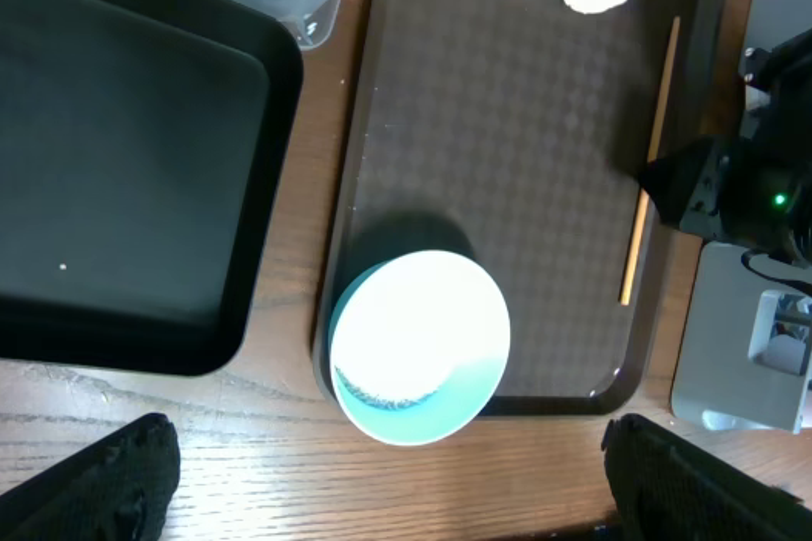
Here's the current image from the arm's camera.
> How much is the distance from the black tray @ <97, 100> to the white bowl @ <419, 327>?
The vector from the black tray @ <97, 100> to the white bowl @ <419, 327> has a length of 22.5 centimeters.
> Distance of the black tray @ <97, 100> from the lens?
The depth of the black tray @ <97, 100> is 25.3 centimeters.
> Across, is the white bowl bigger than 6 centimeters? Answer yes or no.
Yes
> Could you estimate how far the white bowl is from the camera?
The camera sees the white bowl at a depth of 33.4 centimeters.
